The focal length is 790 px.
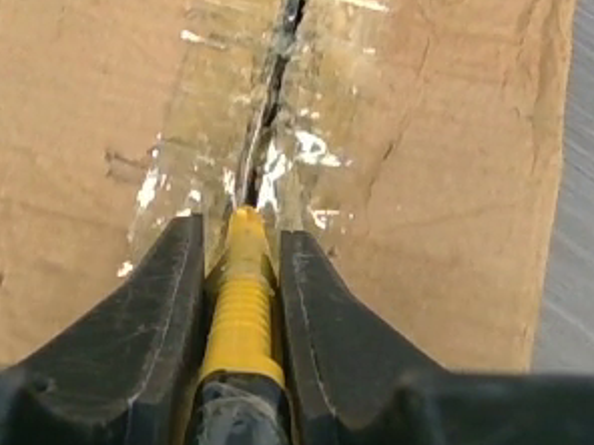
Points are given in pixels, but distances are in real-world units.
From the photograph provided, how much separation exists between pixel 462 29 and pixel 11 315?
0.13 meters

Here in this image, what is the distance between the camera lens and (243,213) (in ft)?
0.49

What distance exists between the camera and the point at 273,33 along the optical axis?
0.19 m

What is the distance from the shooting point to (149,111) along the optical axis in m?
0.18

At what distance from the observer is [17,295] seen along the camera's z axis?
174 mm

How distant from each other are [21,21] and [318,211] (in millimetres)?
84

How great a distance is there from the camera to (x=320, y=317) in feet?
0.33

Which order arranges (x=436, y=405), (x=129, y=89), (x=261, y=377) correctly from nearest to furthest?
(x=436, y=405) → (x=261, y=377) → (x=129, y=89)

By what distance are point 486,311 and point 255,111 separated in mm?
71

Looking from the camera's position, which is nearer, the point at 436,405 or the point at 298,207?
the point at 436,405

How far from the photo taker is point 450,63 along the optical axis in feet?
0.64

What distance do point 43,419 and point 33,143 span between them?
14.6 centimetres

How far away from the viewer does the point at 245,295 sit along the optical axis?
0.375ft

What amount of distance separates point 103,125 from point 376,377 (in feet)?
0.39

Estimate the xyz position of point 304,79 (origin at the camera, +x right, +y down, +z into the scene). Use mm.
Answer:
(2, -35, 188)

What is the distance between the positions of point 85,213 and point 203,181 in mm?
28

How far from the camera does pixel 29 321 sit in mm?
174

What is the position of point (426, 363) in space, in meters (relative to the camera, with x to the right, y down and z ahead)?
(0.014, 0.015, 0.088)

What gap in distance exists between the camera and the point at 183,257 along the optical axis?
12.5 centimetres

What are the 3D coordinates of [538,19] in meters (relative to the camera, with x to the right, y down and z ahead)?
(0.061, -0.051, 0.197)

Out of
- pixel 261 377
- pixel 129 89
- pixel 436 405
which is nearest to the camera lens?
pixel 436 405

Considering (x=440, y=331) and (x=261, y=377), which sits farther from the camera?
(x=440, y=331)
